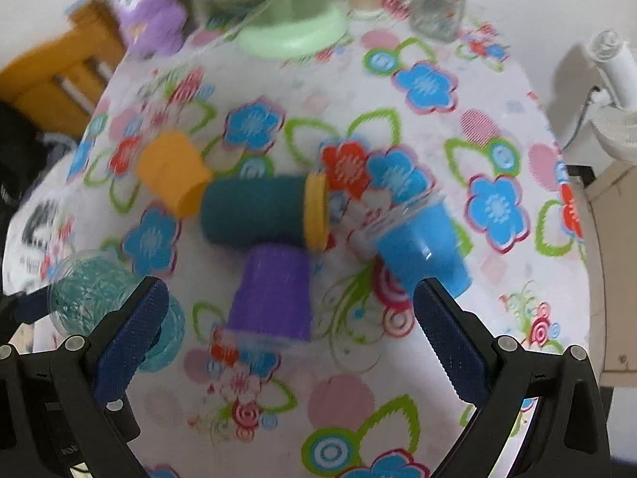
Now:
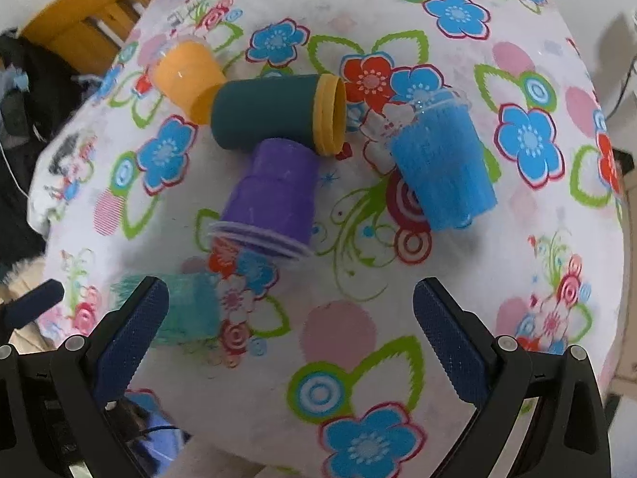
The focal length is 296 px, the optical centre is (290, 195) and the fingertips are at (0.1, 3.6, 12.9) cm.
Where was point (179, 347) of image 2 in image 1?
[195, 429]
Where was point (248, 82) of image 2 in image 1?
[234, 180]
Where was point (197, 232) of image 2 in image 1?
[195, 325]
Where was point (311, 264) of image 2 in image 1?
[309, 347]
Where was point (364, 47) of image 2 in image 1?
[340, 130]
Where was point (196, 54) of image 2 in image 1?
[179, 148]
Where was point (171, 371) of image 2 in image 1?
[189, 449]
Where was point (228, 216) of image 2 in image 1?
[232, 322]
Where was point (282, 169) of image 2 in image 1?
[278, 276]
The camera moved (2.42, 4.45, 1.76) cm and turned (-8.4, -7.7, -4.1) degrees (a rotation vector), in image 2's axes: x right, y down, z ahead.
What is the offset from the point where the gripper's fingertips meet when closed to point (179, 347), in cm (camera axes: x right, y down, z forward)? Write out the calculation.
Same point in image 1: (195, 429)
Lens distortion: too large to triangulate
Depth ≈ 23.5 cm
Right of the camera ≈ -10.2 cm
Down from the camera ≈ 14.2 cm
From the fingertips = (right, down, depth) − fingertips = (-10.2, 14.2, 23.5) − (0.1, 3.6, 12.9) = (-10.3, 10.6, 10.6) cm
Is that point where the fingertips would close? no
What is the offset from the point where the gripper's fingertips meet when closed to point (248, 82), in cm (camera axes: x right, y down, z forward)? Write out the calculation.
Same point in image 1: (234, 180)
Lens distortion: too large to triangulate
Depth ≈ 23.4 cm
Right of the camera ≈ -3.5 cm
Down from the camera ≈ -9.5 cm
From the fingertips = (right, down, depth) − fingertips = (-3.5, -9.5, 23.4) − (0.1, 3.6, 12.9) = (-3.6, -13.1, 10.5) cm
Is that point where the fingertips would close? no
